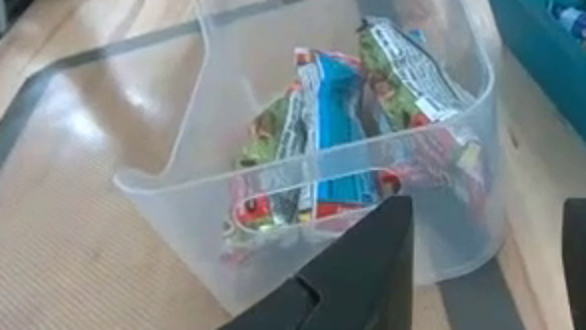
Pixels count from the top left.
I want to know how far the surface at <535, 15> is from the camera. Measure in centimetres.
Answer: 28.1 cm
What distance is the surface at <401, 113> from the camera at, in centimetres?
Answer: 29.3 cm
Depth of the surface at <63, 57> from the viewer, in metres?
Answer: 0.582 m
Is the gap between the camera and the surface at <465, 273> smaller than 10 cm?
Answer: No
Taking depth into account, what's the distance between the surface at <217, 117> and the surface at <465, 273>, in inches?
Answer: 5.9 in
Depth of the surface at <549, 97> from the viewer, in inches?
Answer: 12.9 in
